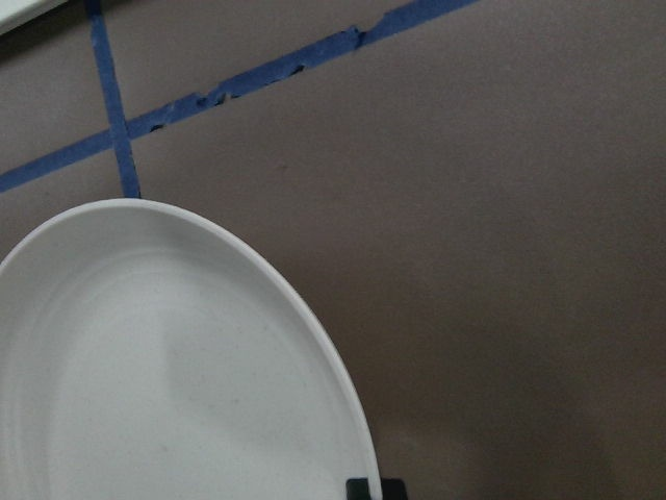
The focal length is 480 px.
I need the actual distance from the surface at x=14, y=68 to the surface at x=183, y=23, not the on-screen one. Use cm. 10.8 centimetres
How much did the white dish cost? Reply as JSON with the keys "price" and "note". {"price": null, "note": "The price can't be told from the photo."}
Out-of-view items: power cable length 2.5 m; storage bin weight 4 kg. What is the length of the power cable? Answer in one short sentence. The power cable is 2.5 m long.
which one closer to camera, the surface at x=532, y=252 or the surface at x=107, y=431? the surface at x=532, y=252
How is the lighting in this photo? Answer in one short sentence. The lighting is rather dim, and the right side of the surface is darker.
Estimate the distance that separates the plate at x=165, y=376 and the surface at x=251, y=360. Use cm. 4.1 centimetres
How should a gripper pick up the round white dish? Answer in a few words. Pinch its rim gently, keeping it level.
